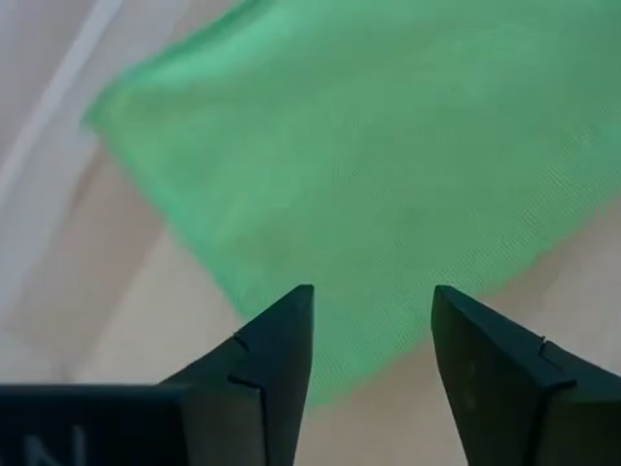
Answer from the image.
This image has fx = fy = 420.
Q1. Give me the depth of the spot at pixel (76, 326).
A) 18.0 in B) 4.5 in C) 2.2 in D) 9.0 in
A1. D)

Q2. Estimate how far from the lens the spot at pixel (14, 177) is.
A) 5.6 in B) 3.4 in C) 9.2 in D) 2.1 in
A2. C)

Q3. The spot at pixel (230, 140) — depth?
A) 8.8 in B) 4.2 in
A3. A)

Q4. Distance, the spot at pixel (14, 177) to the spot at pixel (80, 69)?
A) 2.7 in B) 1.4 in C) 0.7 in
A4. A)

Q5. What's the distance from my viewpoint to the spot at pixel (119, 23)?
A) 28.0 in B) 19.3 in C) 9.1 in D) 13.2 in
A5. C)

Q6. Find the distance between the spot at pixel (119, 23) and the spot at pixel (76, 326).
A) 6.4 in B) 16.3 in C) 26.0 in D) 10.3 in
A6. A)

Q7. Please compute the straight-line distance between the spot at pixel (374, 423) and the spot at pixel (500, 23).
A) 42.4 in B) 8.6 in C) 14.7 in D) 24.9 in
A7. B)

